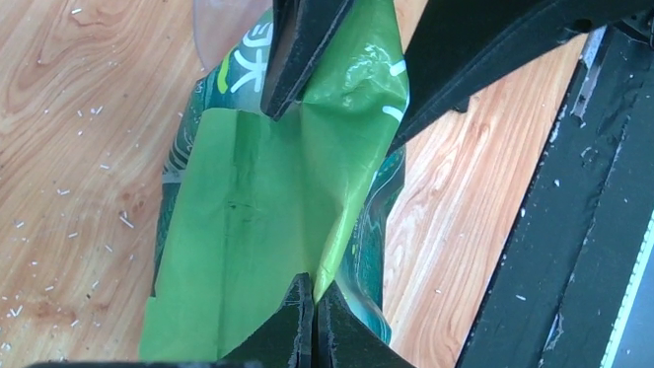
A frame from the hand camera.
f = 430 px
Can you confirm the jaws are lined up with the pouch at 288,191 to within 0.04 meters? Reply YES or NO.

YES

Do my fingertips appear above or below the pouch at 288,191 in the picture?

below

